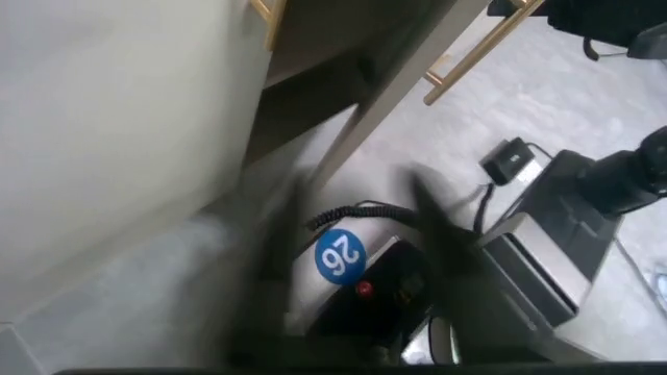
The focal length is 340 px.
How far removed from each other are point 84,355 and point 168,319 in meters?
0.138

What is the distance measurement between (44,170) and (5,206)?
5.6 centimetres

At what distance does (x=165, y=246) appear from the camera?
2.236ft

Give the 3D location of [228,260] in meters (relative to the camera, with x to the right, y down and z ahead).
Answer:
(-0.227, 0.147, 0.732)

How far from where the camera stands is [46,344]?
1.847ft

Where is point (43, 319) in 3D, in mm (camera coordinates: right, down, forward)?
(-496, 215, 569)

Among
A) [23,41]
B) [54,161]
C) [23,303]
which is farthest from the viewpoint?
[23,303]

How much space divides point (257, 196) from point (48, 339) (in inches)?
17.86

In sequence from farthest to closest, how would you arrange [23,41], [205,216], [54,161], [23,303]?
[205,216], [23,303], [54,161], [23,41]

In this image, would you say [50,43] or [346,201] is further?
[346,201]

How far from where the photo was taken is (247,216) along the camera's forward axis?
77.5 cm

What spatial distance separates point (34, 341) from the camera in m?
0.558

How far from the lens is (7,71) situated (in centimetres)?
23.2

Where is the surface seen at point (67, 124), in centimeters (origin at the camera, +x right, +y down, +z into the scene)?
(-24.2, -6.3, 30.2)

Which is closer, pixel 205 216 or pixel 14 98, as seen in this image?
pixel 14 98

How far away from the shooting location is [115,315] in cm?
61.6

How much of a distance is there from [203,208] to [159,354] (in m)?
0.294

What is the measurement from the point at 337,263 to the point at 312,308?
0.327 ft

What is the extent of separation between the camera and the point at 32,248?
420 millimetres

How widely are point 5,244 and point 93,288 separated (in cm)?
26.6

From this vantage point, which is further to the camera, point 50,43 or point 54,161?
point 54,161

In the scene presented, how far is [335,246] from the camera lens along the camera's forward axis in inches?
23.98

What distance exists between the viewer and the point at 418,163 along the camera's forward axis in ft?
3.289
